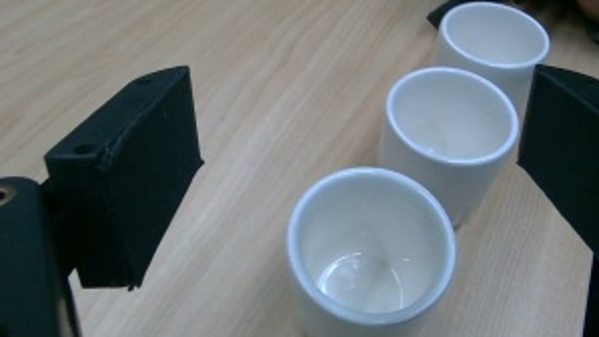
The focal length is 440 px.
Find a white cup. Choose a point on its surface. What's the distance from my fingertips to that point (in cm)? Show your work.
Where the fingertips would meet: pixel (353, 89), depth ≈ 10.8 cm
White cup: pixel (371, 237), depth ≈ 21.0 cm
Ahead = object depth − fingertip depth = 21.0 − 10.8 = 10.2 cm
Right of the fingertips ≈ 1.3 cm
Down from the fingertips ≈ 6.7 cm
Distance = √(ahead² + right² + down²) = √(10.2² + 1.3² + 6.7²) = 12.3 cm
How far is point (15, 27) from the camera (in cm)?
35.9
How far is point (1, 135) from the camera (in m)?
0.282
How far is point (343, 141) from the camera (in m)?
0.284
